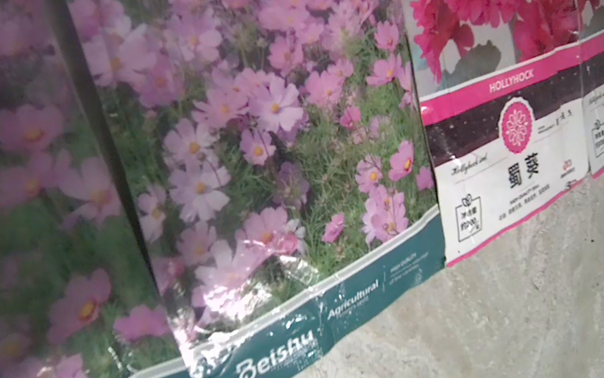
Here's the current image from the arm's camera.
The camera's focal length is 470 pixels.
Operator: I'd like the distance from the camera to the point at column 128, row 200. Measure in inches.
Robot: 5.2 inches from the camera.
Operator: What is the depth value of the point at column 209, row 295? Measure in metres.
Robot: I'd say 0.142 metres.
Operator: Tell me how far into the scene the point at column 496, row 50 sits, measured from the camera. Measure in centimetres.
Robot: 20.1 centimetres.
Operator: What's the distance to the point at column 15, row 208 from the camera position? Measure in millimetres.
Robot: Depth: 116 millimetres.
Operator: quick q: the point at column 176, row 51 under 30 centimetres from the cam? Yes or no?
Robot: yes
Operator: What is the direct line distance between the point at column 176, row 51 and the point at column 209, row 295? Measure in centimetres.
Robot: 6.5 centimetres
